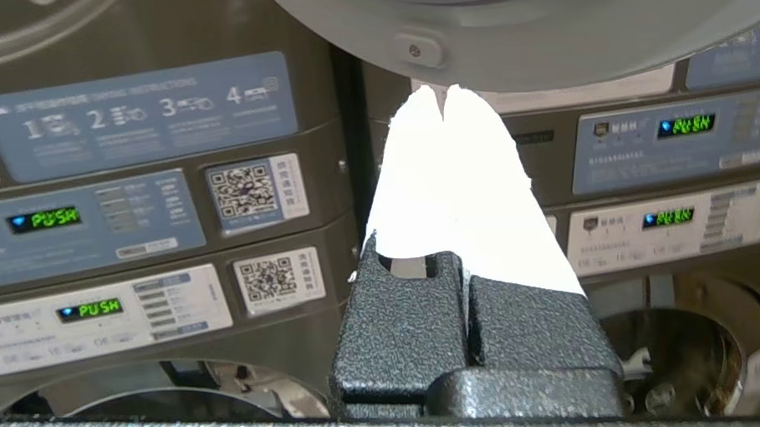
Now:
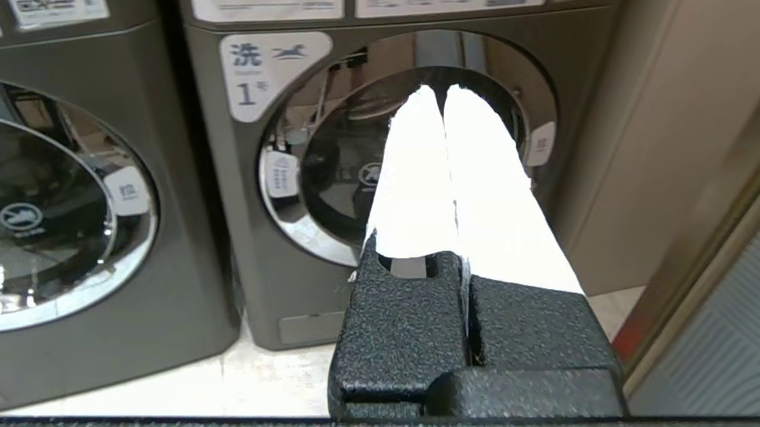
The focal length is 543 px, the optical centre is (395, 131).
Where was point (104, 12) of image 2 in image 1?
[321, 293]
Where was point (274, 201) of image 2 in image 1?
out of view
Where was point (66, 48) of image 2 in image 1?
[285, 327]
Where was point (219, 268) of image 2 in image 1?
out of view
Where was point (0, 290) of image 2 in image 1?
out of view
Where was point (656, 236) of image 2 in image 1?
out of view
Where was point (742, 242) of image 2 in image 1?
out of view
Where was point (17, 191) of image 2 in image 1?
out of view
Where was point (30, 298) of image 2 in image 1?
out of view
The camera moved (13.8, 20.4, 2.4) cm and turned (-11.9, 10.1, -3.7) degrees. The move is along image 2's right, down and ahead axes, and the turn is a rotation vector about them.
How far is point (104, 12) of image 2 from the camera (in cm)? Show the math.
Same point in image 1: (321, 293)
Lens distortion: small
Corrected for the turn = (321, 293) rotated by (11.9, -10.1, 3.7) degrees = (218, 172)
Disparity in y = 172 − 12 = 160 px
Pixels from centre = 172 − 131 = 41 px
Depth = (focal length × move down − pixels from centre × move ahead) / disparity = (543 × 20.4 − 41 × 2.4) / 160 = (11077.2 − 98.4) / 160 = 10978.8 / 160 = 68.6 cm
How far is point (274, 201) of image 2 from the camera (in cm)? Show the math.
Same point in image 1: out of view, so can't triangulate
Depth ≈ 94.1 cm
